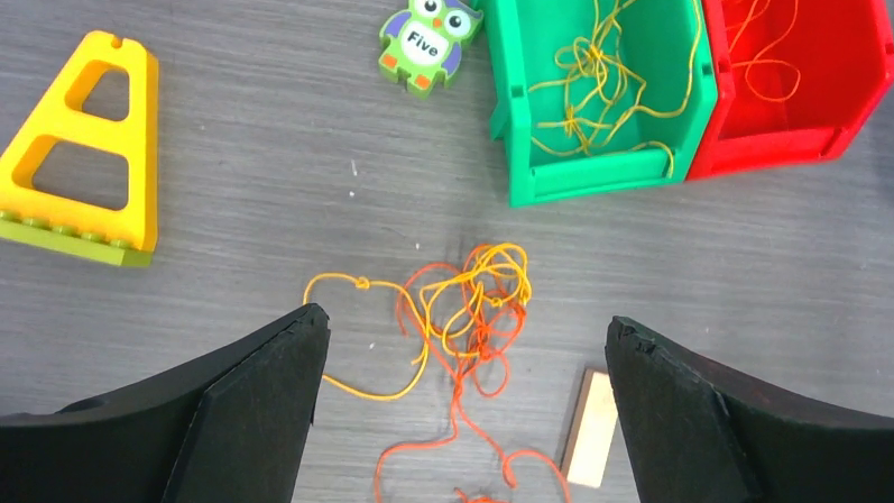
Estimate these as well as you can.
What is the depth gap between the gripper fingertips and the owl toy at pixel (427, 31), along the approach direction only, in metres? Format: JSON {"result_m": 0.236}
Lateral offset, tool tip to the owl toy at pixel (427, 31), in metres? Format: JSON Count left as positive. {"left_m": 0.027}
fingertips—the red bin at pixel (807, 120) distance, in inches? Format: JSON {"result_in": 13.2}
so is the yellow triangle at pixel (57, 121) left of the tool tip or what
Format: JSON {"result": true}
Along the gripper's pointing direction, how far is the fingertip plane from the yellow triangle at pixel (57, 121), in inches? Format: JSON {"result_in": 6.6}
